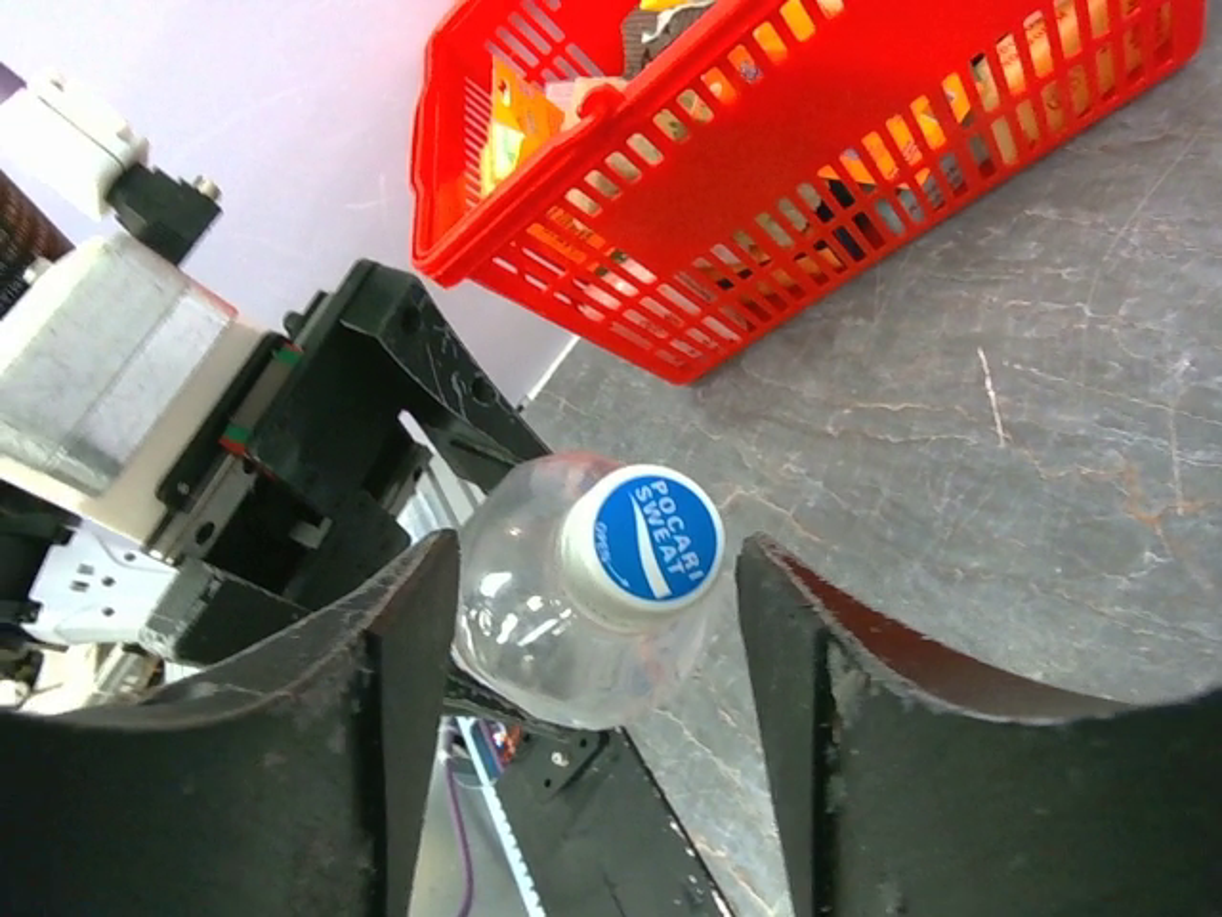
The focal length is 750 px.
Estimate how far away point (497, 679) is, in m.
0.177
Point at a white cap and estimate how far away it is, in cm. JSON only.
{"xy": [642, 539], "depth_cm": 14.1}
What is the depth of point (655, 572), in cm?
14.1
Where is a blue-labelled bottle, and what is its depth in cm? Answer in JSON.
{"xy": [592, 553], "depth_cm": 13.8}
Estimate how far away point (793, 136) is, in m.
0.414
